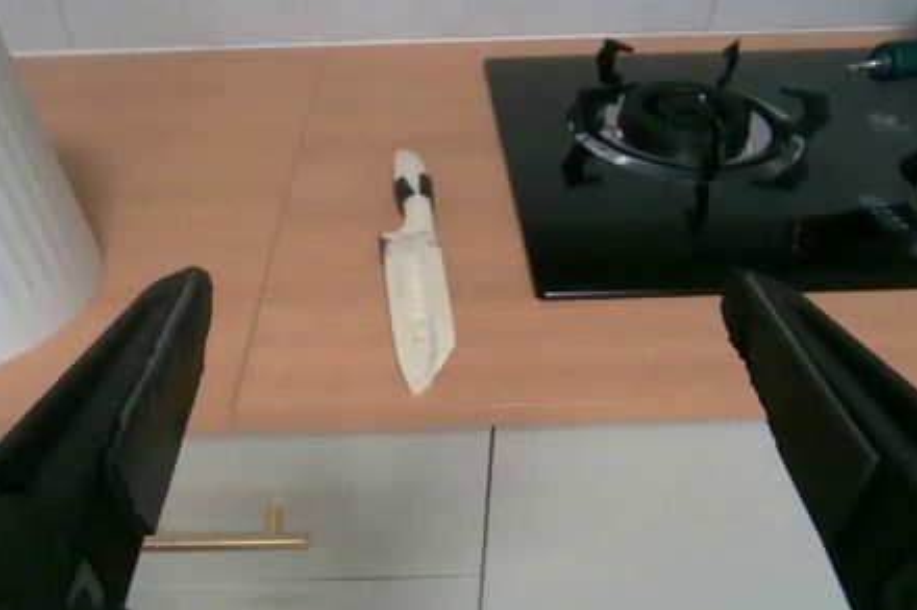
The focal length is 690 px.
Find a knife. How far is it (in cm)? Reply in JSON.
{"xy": [415, 290], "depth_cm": 46.3}
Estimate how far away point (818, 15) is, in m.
0.844
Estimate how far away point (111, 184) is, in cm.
59.8
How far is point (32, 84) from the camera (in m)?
0.774
